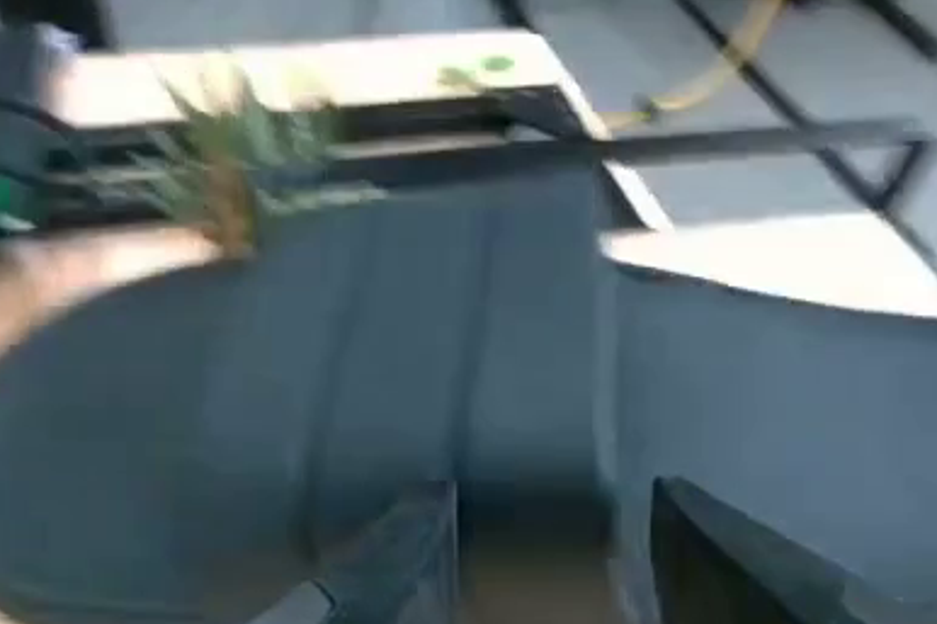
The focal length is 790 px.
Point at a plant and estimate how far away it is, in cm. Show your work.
Location: (236, 176)
Edges: (151, 193), (334, 110)
Span in pixels = √((334 - 151)² + (193 - 110)²) = 201 px
Real span ≈ 8.6 cm
Depth = focal length × real span / span in pixels = 790 × 8.6 / 201 = 33.8 cm
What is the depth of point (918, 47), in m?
2.53
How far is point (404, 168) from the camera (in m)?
0.45
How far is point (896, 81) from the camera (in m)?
2.38
